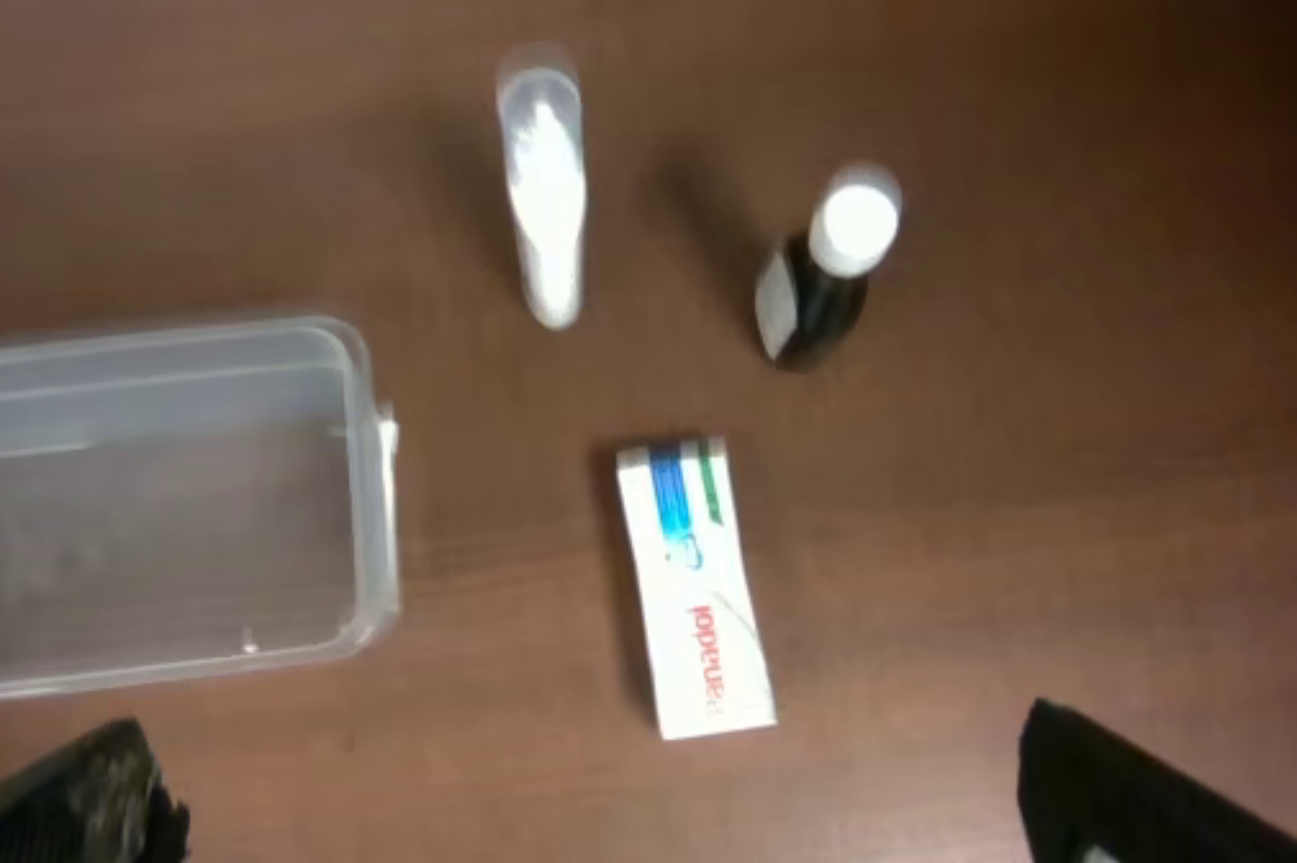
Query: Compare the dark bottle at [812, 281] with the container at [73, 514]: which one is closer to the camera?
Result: The dark bottle.
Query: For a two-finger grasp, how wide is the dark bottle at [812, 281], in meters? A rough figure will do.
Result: 0.04 meters.
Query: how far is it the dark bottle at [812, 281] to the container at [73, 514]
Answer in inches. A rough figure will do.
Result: 14 inches.
